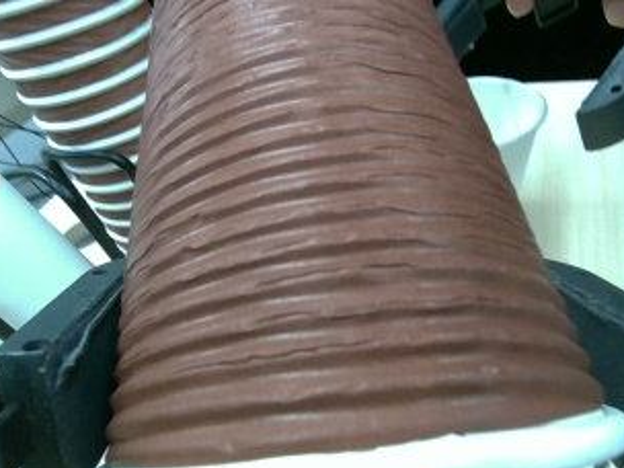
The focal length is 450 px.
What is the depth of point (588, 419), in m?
0.054
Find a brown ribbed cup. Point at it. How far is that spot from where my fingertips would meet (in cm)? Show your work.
Where the fingertips would meet: at (333, 276), depth ≈ 11.4 cm
Brown ribbed cup: at (345, 323), depth ≈ 5.1 cm
Forward = object depth - fingertip depth = 5.1 - 11.4 = -6.3 cm
Right of the fingertips ≈ -0.4 cm
Down from the fingertips ≈ 0.1 cm
Straight-line distance = √(forward² + right² + down²) = √((-6.3)² + (-0.4)² + 0.1²) = 6.3 cm
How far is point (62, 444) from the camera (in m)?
0.065
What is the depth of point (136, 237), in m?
0.072
